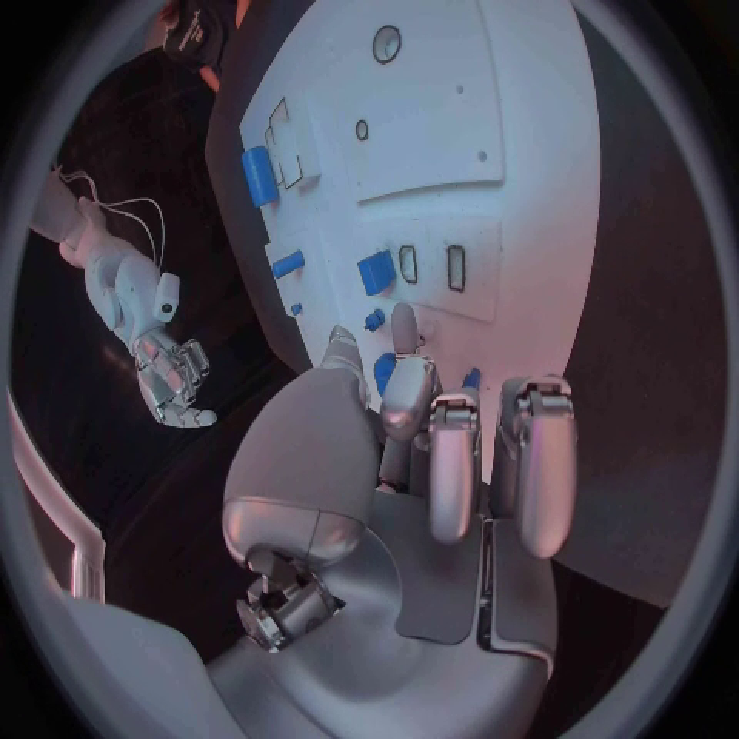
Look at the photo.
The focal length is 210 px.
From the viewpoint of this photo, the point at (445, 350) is 6.7 inches away.
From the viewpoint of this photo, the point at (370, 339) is 9.2 inches away.
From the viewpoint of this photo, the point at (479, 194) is 3.7 inches away.
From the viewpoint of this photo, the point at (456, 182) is 3.7 inches away.
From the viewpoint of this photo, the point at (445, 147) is 3.4 inches away.
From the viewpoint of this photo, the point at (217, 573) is 17.4 inches away.
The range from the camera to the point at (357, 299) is 8.2 inches.
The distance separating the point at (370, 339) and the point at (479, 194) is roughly 6.3 inches.
